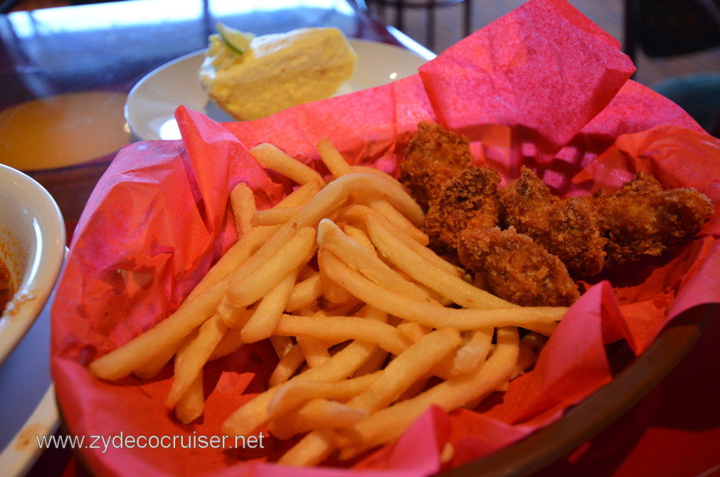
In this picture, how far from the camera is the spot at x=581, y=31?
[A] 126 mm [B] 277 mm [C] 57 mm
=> B
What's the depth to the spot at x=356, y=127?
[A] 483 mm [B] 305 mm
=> B
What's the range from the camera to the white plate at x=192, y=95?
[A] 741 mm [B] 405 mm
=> B
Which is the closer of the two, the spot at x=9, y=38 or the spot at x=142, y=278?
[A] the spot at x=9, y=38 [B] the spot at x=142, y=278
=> B
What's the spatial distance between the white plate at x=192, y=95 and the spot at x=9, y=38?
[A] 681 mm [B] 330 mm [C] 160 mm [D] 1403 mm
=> C
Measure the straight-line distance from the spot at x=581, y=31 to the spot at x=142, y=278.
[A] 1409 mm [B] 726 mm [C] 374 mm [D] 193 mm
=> D
